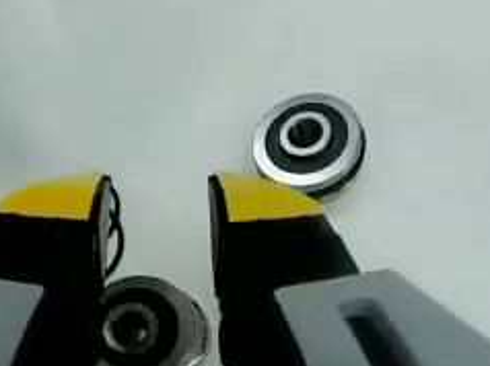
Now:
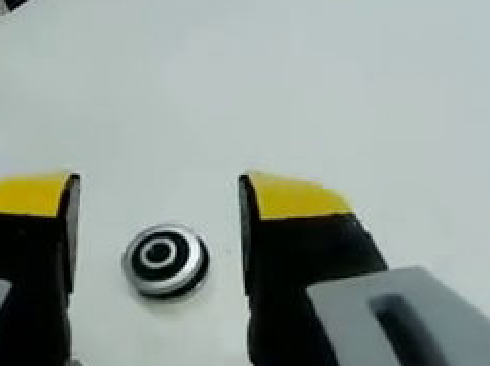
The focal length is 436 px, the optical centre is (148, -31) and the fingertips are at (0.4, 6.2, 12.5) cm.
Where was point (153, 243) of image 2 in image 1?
[296, 119]
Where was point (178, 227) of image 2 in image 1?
[330, 99]
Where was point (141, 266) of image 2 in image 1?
[279, 151]
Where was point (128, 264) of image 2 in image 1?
[262, 146]
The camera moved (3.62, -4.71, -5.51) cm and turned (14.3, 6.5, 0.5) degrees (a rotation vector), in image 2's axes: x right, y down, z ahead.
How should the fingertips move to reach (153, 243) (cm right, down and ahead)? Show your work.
Same point in image 1: (296, 119)
Lens distortion: too large to triangulate
Depth by eye ≈ 19.0 cm
Right of the camera ≈ 0.3 cm
Down from the camera ≈ 13.9 cm
From the fingertips = (right, down, depth) - fingertips = (0.3, 13.9, 19.0) - (0.4, 6.2, 12.5) = (-0.1, 7.7, 6.5) cm
Between the fingers? no
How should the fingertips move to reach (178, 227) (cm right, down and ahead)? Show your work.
Same point in image 1: (330, 99)
Lens distortion: too large to triangulate
Depth by eye ≈ 19.8 cm
Right of the camera ≈ 1.6 cm
Down from the camera ≈ 13.4 cm
From the fingertips = (right, down, depth) - fingertips = (1.6, 13.4, 19.8) - (0.4, 6.2, 12.5) = (1.2, 7.2, 7.3) cm
Between the fingers? no
